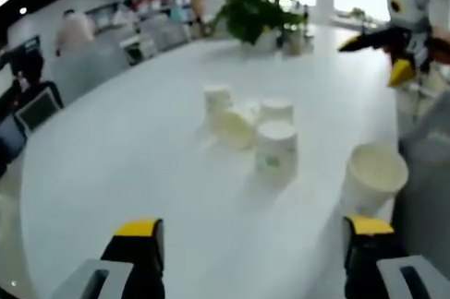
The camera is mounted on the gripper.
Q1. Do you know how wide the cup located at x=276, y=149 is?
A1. 5.4 cm

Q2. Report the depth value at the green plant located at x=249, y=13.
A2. 63.5 cm

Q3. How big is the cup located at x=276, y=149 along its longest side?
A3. 7.8 cm

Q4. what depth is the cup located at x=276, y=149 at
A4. 24.7 cm

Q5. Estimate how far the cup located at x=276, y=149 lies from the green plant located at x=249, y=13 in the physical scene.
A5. 61.6 cm

